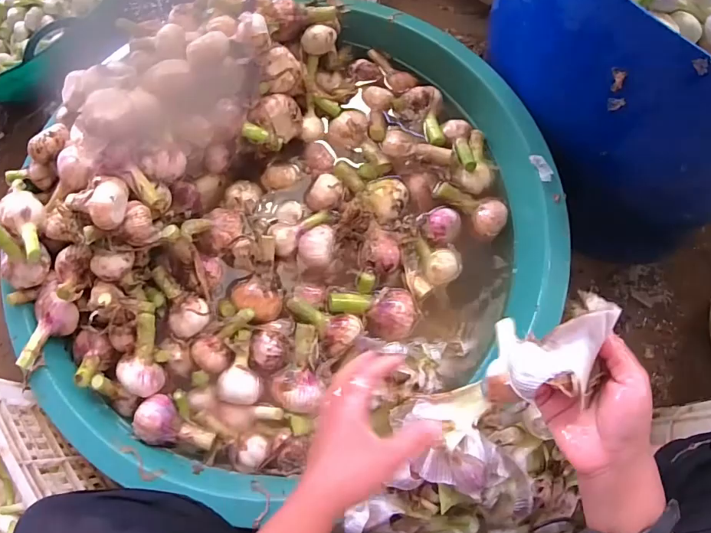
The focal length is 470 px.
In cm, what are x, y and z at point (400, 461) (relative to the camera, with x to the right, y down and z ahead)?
(3.5, 14.5, 32.8)

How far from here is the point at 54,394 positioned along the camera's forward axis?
1.502 ft

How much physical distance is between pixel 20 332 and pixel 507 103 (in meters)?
0.727

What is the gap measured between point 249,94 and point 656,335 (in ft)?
2.601

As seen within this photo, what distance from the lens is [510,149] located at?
0.619 m

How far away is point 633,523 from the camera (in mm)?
259

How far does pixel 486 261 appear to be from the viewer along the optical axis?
27.08 inches

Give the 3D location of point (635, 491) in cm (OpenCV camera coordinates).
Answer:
(20.2, 16.4, 26.6)

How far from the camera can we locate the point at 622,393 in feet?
0.936

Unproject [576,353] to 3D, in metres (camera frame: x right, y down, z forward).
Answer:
(0.156, 0.062, 0.301)

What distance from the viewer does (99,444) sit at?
0.443 meters

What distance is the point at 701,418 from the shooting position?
514 mm

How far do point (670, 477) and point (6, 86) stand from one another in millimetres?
1236

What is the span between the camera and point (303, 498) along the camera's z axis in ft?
1.007

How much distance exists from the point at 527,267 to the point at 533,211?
0.076 metres

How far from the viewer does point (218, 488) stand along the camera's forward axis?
1.471ft
